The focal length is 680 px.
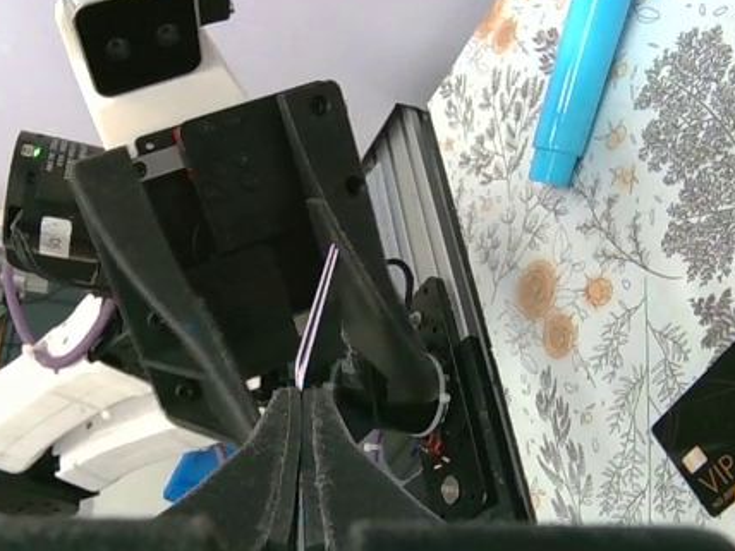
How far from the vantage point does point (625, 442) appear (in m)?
0.368

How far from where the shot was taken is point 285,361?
261 millimetres

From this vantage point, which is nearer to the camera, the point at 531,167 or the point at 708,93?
the point at 708,93

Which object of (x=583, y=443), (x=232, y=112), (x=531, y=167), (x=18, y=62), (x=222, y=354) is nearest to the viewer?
(x=222, y=354)

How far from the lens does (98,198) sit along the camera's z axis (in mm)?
216

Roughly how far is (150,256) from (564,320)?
0.291 m

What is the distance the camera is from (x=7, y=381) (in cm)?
44.4

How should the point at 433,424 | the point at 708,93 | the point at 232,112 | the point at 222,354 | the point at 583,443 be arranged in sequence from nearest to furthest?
1. the point at 222,354
2. the point at 232,112
3. the point at 708,93
4. the point at 583,443
5. the point at 433,424

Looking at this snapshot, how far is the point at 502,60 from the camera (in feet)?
1.807

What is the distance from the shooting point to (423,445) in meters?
0.534

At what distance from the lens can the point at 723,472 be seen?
315mm

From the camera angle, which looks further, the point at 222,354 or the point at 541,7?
the point at 541,7

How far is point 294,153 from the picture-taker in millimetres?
246

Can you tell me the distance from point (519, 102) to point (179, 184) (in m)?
0.348

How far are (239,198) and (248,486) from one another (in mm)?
169

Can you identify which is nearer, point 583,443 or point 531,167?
point 583,443

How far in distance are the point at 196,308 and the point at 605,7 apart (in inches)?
13.18

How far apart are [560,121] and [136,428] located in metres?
0.360

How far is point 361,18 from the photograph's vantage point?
24.14 inches

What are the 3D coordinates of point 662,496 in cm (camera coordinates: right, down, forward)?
(14.6, 11.1, 34.1)

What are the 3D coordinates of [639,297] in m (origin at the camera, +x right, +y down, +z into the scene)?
(0.148, 0.013, 0.381)

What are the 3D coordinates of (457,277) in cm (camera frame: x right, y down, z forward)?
(7.1, 0.2, 55.1)

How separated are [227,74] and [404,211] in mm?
418
